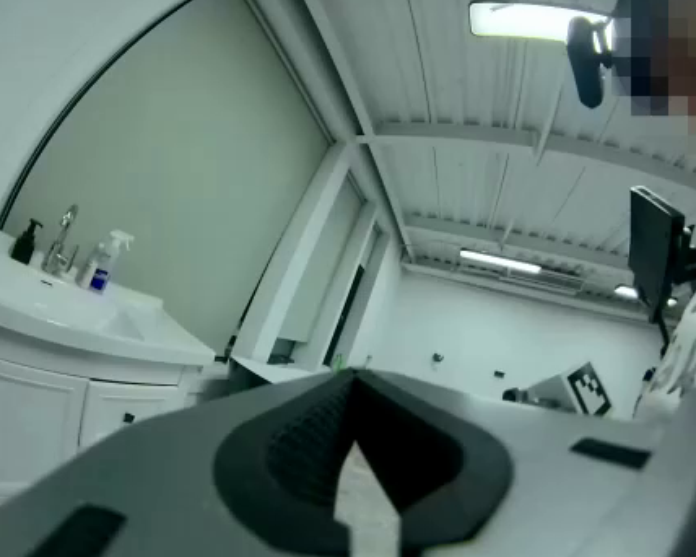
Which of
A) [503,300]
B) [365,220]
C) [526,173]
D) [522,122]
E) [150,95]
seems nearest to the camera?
[150,95]

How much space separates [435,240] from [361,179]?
5.537 ft

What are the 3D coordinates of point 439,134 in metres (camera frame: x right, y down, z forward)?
(0.769, -1.197, 1.762)

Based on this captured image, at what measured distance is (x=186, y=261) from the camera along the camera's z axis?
1.275 m

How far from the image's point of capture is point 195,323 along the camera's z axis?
1.437 meters

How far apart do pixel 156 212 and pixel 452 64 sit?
210.2 cm

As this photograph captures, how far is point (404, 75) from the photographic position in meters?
1.508

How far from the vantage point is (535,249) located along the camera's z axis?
8.832ft

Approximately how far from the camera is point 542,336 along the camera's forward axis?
11.376 ft

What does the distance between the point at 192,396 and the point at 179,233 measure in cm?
92.8

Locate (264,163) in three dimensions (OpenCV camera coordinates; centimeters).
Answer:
(-59.0, -78.6, 154.8)

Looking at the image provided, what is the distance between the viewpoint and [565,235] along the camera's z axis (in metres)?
2.438

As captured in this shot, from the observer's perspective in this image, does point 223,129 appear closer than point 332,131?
Yes

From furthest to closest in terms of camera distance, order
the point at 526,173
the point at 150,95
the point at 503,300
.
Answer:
the point at 503,300, the point at 526,173, the point at 150,95

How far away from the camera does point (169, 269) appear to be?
3.929ft

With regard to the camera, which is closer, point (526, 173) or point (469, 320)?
point (526, 173)

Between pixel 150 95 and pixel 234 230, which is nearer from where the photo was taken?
pixel 150 95

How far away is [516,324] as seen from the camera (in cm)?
366.7

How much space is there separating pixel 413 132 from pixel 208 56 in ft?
5.405

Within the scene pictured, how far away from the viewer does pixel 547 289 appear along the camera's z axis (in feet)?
11.001

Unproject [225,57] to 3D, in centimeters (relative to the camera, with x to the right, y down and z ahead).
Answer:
(-72.6, -123.8, 100.1)

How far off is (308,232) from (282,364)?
1436 mm

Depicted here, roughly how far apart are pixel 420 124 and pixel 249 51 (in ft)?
4.898
